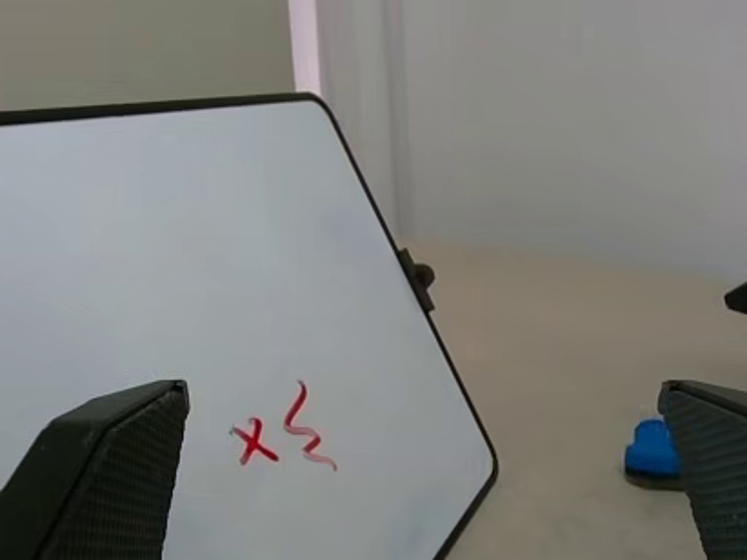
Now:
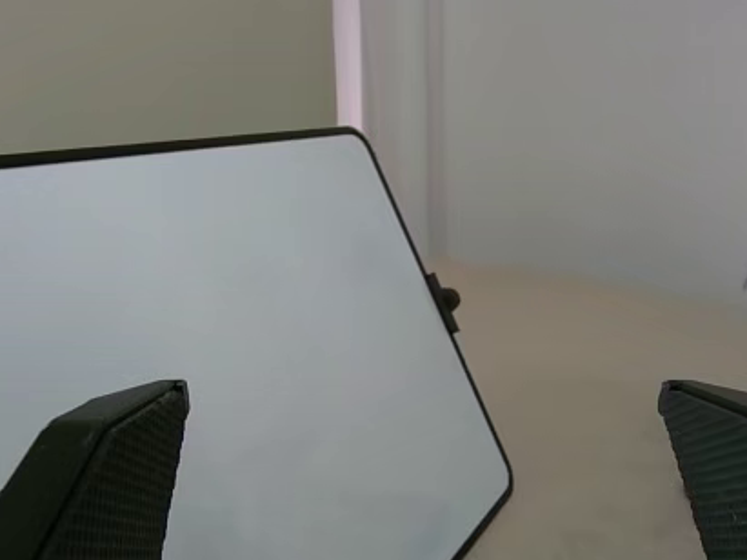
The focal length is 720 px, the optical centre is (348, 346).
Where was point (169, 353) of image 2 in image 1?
[119, 347]
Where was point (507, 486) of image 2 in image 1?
[492, 473]
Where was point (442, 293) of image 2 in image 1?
[415, 270]
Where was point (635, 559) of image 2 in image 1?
[627, 544]
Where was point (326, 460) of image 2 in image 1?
[298, 457]
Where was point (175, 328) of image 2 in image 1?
[124, 318]
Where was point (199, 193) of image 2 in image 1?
[147, 167]
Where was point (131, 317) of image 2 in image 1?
[73, 308]
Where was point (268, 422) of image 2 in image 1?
[233, 419]
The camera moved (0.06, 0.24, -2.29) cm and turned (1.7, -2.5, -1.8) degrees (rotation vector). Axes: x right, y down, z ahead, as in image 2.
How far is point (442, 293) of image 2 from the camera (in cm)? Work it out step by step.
In image 1: (415, 270)
Lens distortion: small
Without the rotation = (415, 270) rotated by (-1.7, 2.5, 1.8) degrees = (449, 294)
Parallax in x = 449 - 442 = 7 px, too small to triangulate
Depth by eye ~ 38.2 cm
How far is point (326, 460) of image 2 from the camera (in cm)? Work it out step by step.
In image 1: (298, 457)
Lens distortion: small
Without the rotation = (298, 457) rotated by (-1.7, 2.5, 1.8) degrees = (326, 478)
Parallax in y = 478 - 460 = 18 px
Pixels from centre = 478 - 346 = 132 px
Depth = (focal length * move down - pixels from centre * move ahead) / parallax = (720 * 0.24 - 132 * (-2.29)) / 18 = (172.8 - (-302.28)) / 18 = 475.08 / 18 = 26.4 cm
